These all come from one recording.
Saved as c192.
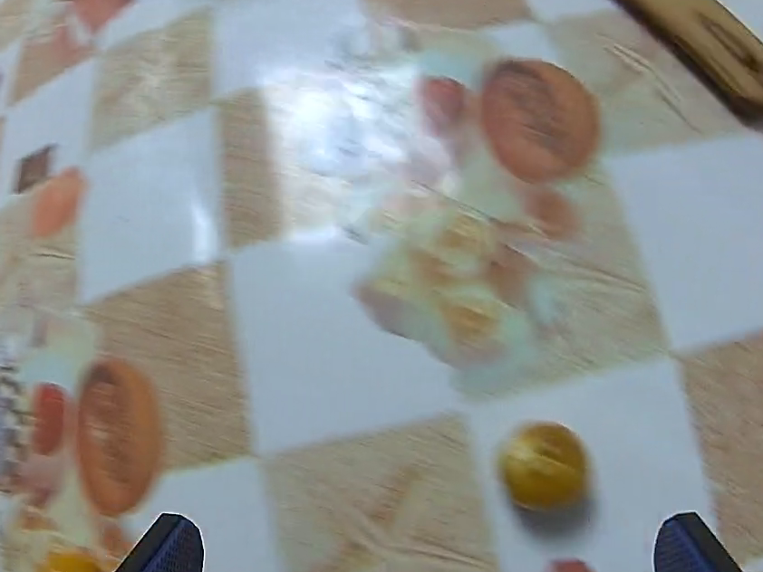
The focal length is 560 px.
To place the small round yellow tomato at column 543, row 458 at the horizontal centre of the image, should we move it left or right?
left
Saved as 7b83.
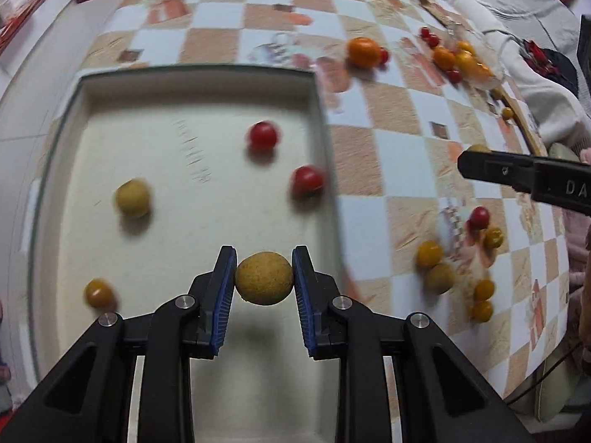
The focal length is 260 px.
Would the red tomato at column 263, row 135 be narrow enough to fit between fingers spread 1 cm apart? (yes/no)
No
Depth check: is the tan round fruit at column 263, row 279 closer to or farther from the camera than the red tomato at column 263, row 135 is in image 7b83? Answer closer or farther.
closer
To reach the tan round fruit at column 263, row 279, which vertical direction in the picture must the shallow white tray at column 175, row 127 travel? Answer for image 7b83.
down
